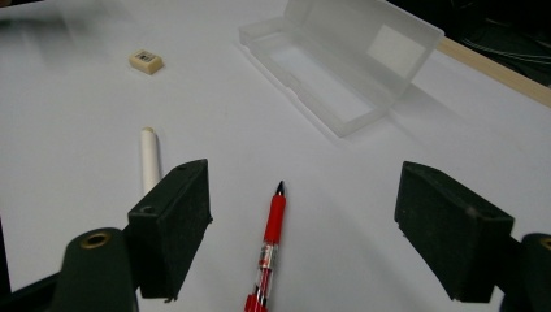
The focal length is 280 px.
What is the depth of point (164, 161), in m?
0.25
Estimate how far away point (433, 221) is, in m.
0.08
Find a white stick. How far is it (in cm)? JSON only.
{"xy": [151, 157], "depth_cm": 24.4}
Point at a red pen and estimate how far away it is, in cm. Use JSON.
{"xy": [270, 245], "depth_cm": 19.6}
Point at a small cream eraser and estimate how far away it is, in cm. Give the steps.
Pixel: (146, 61)
Opposite edges: (131, 55), (160, 68)
Size in pixels = √((160 − 131)² + (68 − 55)²) = 32 px
Real size ≈ 3.5 cm
Depth = focal length × real size / size in pixels = 280 × 3.5 / 32 = 30.6 cm
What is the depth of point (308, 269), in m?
0.19
